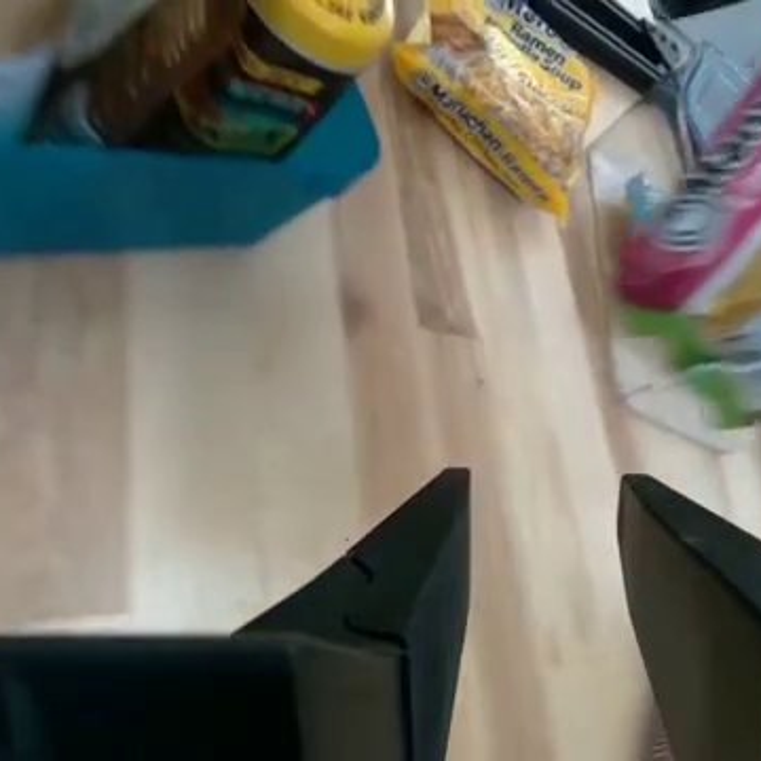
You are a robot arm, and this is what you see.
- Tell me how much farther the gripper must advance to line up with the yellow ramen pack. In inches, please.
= 12.7
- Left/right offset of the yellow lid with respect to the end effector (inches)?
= left 2.2
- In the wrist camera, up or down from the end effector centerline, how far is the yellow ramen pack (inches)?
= up 3.1
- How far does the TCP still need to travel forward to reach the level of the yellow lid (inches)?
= 4.6
